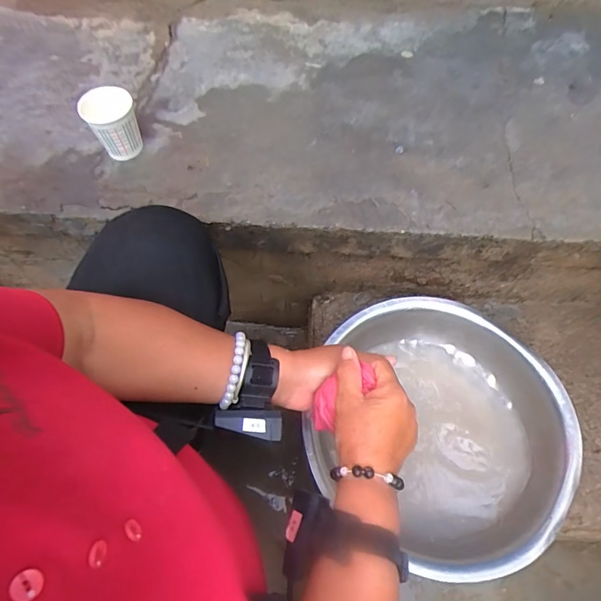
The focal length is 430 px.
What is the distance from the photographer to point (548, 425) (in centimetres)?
64.7

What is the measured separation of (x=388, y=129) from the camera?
67.3 cm

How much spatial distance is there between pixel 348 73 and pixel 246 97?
184mm

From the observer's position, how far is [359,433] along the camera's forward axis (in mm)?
379

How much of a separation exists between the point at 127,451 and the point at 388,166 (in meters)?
0.536

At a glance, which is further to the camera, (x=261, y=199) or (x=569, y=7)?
(x=569, y=7)

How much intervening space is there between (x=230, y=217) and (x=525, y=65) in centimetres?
60.0

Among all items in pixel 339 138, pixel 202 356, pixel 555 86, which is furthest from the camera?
pixel 555 86

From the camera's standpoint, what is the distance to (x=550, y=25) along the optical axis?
792mm

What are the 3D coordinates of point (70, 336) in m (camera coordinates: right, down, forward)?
(-0.191, 0.030, 0.357)

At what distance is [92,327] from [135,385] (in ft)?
0.215

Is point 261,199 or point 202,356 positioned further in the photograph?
point 261,199

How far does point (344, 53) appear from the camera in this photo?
0.766 m

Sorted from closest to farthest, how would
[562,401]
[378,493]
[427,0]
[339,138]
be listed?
1. [378,493]
2. [562,401]
3. [339,138]
4. [427,0]

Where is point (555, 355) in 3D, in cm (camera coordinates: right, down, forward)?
(44.0, 9.5, 73.9)

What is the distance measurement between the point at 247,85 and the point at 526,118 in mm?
462

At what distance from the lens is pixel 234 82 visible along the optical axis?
0.736m

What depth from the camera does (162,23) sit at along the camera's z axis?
2.741 ft

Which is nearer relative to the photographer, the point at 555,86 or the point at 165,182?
the point at 165,182

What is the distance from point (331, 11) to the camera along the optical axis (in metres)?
0.831

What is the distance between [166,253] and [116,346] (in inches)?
4.50

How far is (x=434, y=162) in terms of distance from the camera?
0.644 metres

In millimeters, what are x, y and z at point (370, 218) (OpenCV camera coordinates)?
(98, -115, 600)
